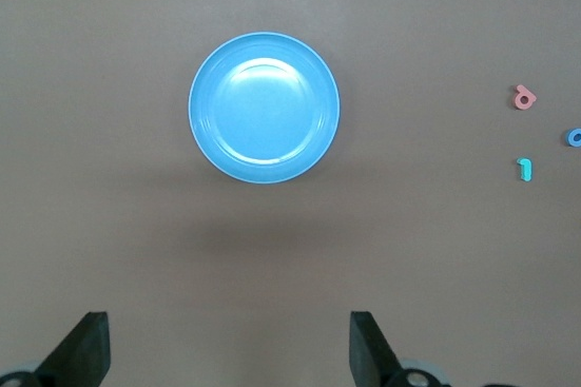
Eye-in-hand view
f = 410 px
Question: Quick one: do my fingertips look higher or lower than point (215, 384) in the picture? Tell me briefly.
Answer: The fingertips are higher in the picture.

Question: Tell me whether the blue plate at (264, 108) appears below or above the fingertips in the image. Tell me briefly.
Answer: In the image, the blue plate at (264, 108) is above the fingertips.

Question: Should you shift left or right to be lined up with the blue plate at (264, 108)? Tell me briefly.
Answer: Relative to the gripper, the blue plate at (264, 108) is on the right.

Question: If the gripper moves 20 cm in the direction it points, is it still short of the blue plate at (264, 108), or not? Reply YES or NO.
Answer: YES

